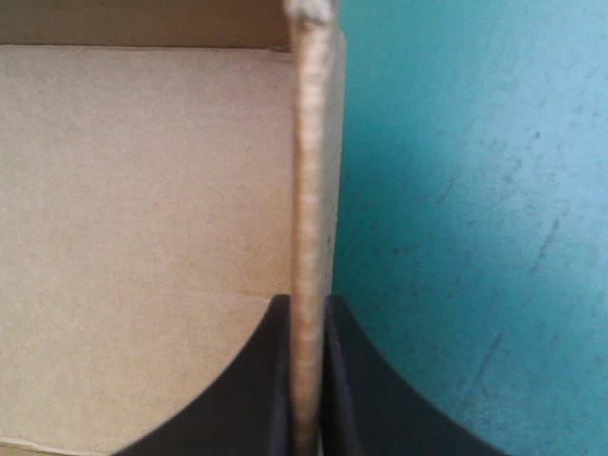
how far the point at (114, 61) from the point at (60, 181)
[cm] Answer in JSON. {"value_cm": 5.2}
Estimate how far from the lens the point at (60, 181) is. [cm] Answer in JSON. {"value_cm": 18.3}
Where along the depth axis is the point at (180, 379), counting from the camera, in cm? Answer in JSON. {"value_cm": 19.3}
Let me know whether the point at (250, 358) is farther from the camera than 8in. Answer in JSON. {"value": false}
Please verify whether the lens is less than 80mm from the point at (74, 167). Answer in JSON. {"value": false}
